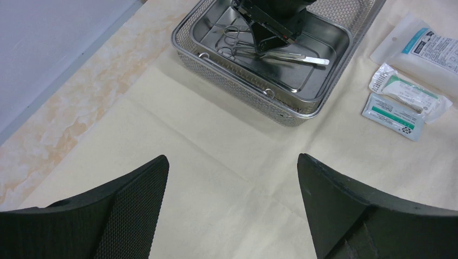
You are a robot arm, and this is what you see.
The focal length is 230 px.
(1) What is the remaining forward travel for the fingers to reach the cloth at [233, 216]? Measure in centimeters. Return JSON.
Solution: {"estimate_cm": 4.1}
